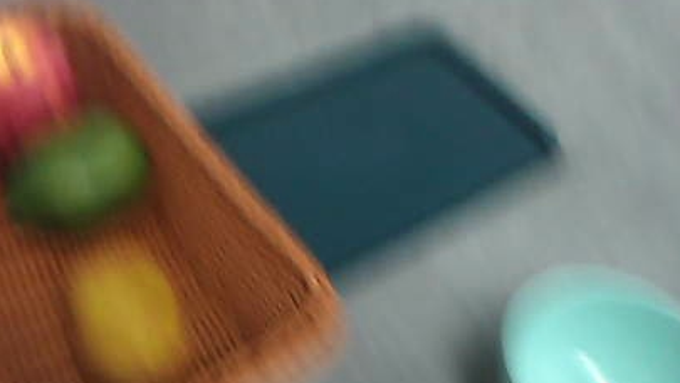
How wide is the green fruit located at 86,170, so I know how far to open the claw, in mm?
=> around 50 millimeters
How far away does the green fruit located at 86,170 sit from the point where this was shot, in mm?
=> around 416 millimeters
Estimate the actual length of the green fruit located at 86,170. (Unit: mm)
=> around 82 millimeters
